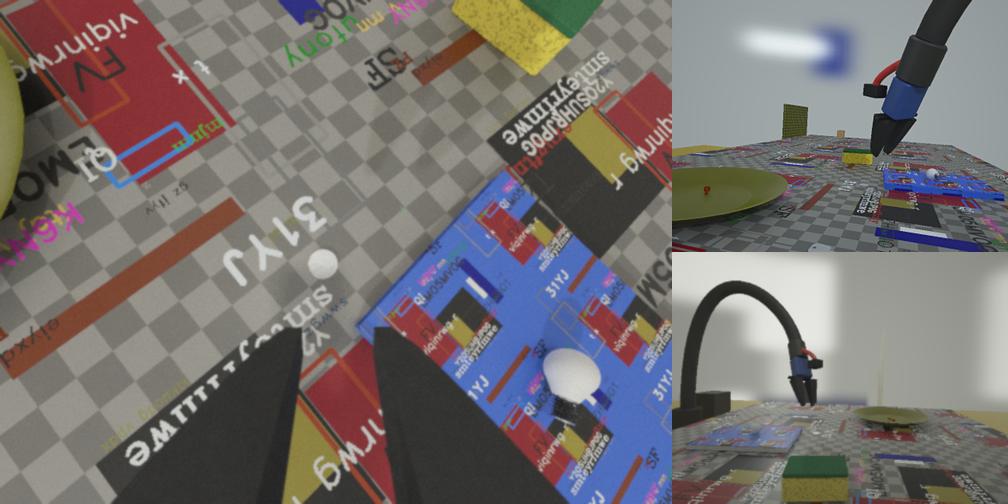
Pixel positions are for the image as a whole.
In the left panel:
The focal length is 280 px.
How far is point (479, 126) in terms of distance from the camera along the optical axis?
8.34 inches

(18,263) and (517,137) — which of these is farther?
(517,137)

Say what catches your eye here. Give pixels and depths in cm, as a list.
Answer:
- bulb (569,380): 14.8 cm
- coin (323,264): 17.6 cm
- sponge (527,27): 20.4 cm
- book (528,311): 17.5 cm

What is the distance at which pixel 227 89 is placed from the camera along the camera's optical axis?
0.194 m

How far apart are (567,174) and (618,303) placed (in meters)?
0.098

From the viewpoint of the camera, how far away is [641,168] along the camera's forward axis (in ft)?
0.728

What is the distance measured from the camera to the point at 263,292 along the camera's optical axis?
17.1cm

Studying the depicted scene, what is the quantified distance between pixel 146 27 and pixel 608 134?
360mm

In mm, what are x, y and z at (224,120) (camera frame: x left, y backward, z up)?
(76, -189, 90)

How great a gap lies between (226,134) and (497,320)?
0.212 meters

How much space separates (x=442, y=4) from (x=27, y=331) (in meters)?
0.367

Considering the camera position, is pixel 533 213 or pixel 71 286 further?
pixel 533 213

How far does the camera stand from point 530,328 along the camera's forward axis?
17.3cm

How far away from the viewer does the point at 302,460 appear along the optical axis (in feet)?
0.511

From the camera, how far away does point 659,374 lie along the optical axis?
17.7cm

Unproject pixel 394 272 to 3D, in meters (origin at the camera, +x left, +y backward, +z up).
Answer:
(-0.038, -0.182, -0.013)

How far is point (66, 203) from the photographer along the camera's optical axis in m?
0.168
